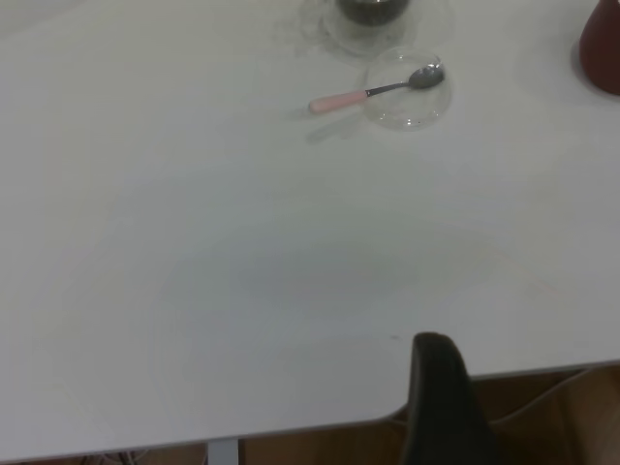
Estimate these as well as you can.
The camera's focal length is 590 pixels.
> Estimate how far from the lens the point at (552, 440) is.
~1074 mm
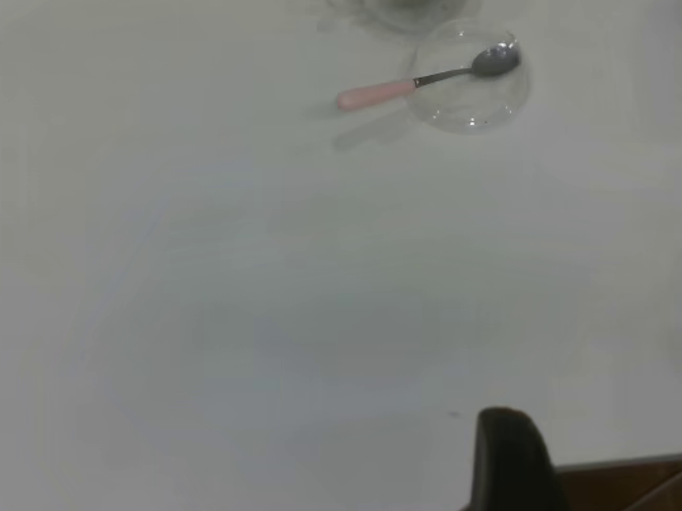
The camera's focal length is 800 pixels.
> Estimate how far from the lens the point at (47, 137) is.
~575 mm
